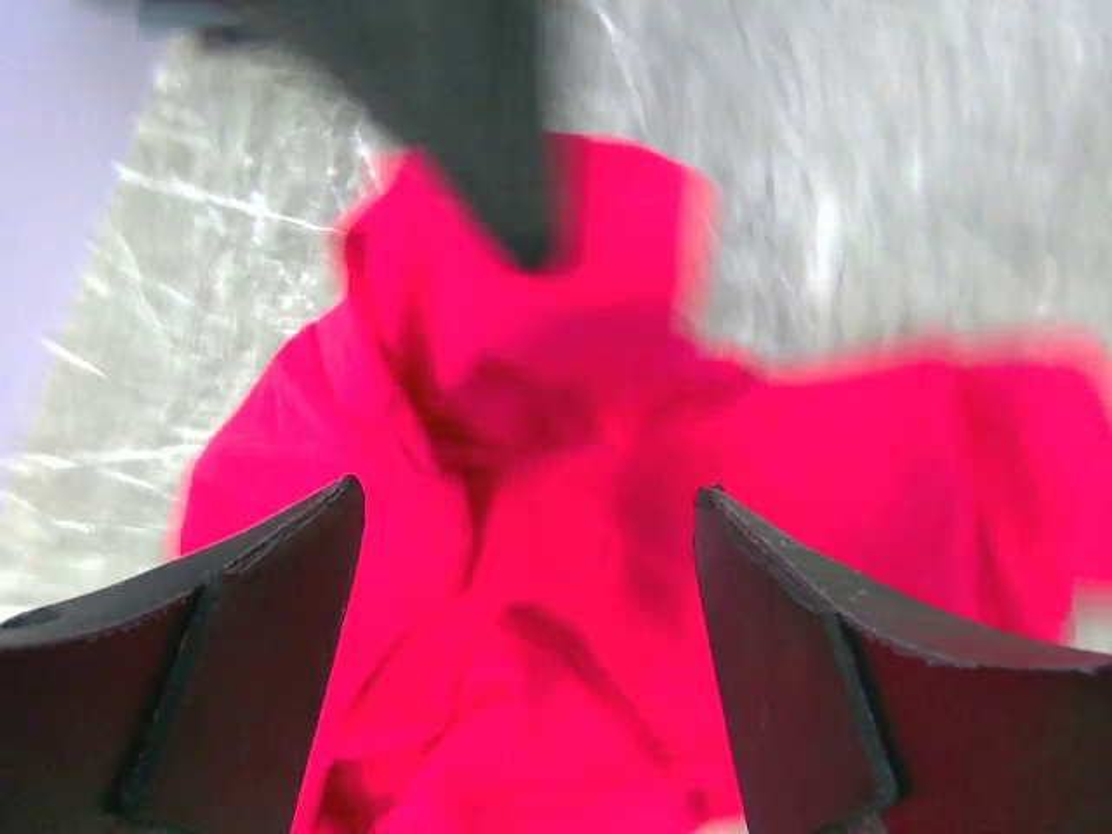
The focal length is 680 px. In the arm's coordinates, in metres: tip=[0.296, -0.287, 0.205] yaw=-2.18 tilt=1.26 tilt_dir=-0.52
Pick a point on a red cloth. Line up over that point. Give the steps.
Red cloth: pixel (932, 485)
Spot straight below the gripper: (644, 594)
Offset right in the picture ≈ 0.122 m
Offset up in the picture ≈ 0.037 m
Picture right, in the arm's axes = (cos(yaw), sin(yaw)) = (cos(-2.18), sin(-2.18)) = (-0.572, -0.820)
Picture up, in the arm's axes = (-sin(yaw), cos(yaw)) = (0.820, -0.572)
Move = offset right × picture right + offset up × picture up = 0.122 × (-0.572, -0.820) + 0.037 × (0.820, -0.572) = (-0.039, -0.121) m
New position = tip + move = (0.296, -0.287) + (-0.039, -0.121) = (0.257, -0.408) m
Length of the move = √((-0.039)² + (-0.121)²) = 0.127 m
Lined up before moving (within 0.02 m)? 0.127 ≥ 0.02, so no
